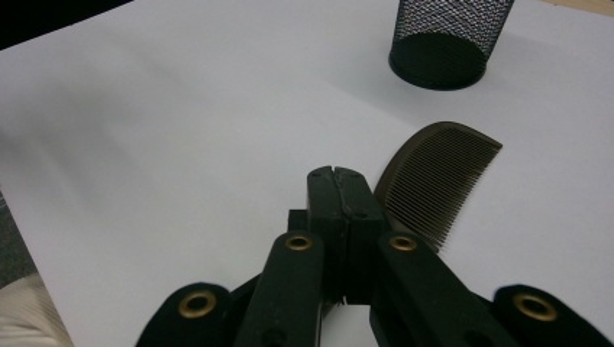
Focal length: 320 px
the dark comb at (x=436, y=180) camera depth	20.0 cm.
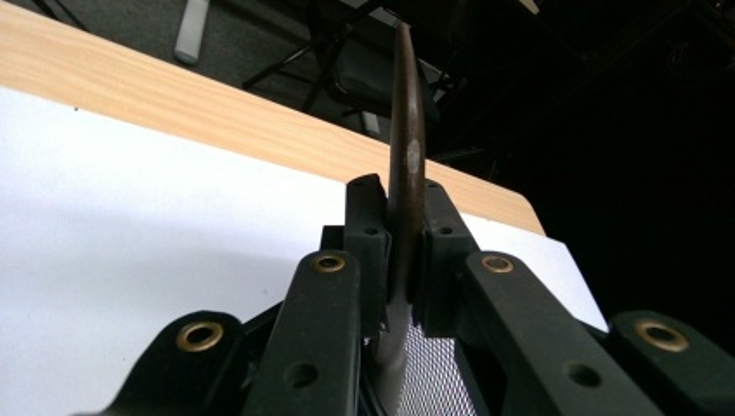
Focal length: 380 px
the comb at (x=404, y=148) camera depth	8.6 cm.
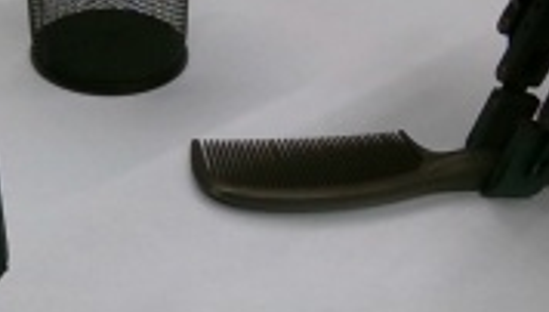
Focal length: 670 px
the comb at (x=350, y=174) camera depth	29.7 cm.
